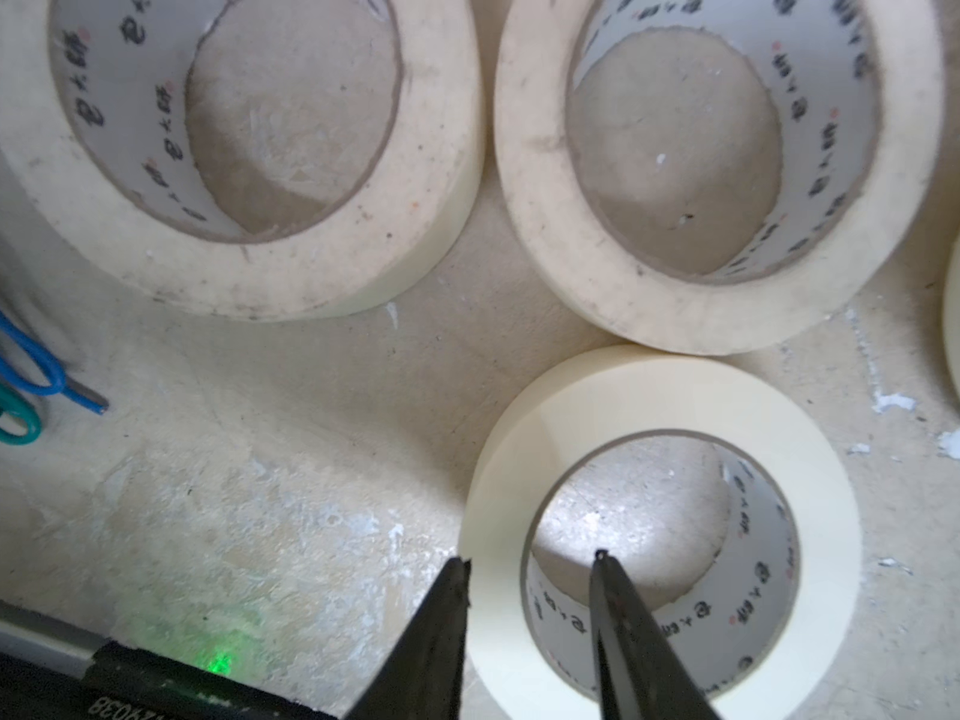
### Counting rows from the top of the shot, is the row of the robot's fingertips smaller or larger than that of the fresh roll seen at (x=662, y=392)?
Larger

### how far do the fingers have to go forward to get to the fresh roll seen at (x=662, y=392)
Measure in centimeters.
~3.0 centimeters

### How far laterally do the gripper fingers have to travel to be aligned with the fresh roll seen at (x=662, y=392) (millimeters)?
Right by 34 millimeters

